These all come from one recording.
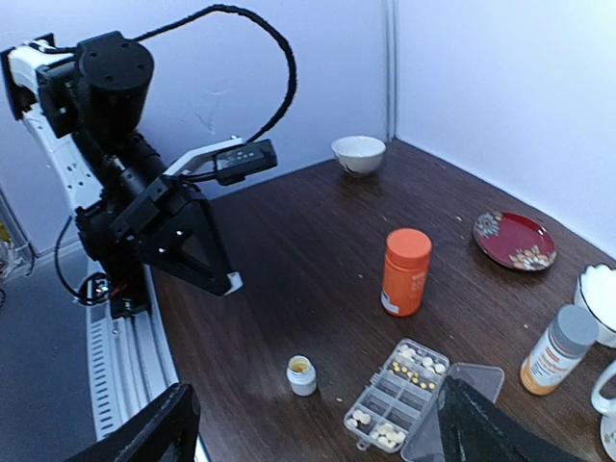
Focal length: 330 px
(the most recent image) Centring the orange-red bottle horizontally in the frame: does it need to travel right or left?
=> Left
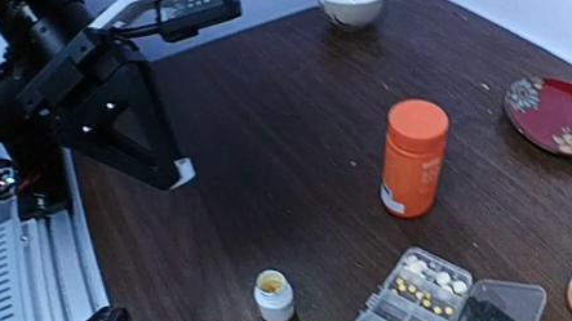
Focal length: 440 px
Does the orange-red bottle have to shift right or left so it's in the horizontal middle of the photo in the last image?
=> Left
